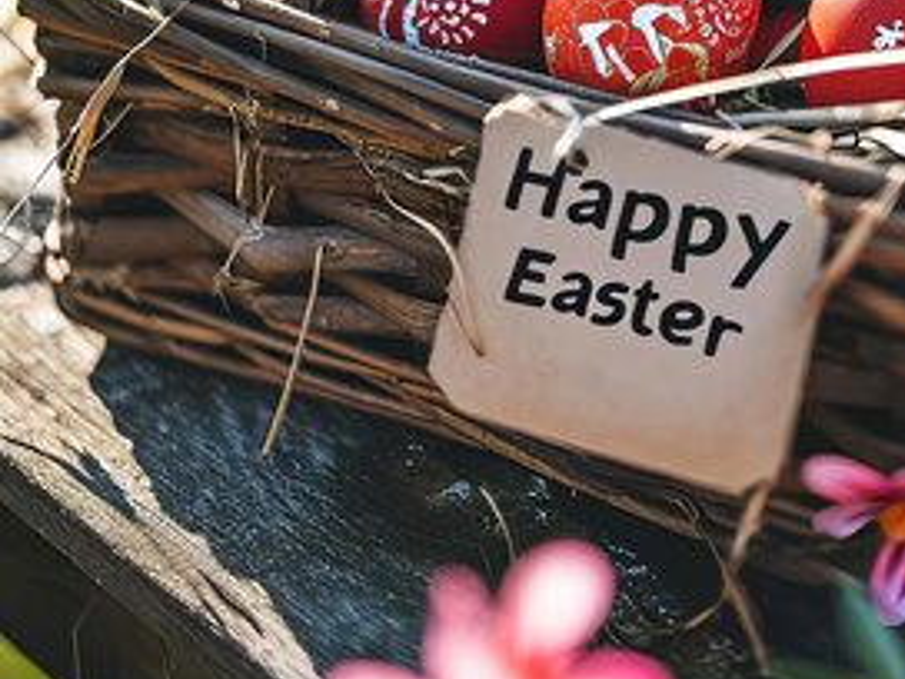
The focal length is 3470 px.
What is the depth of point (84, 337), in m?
0.788
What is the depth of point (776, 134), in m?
0.660
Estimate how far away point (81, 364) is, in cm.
77.6
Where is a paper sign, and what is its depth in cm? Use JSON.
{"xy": [633, 301], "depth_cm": 66.9}
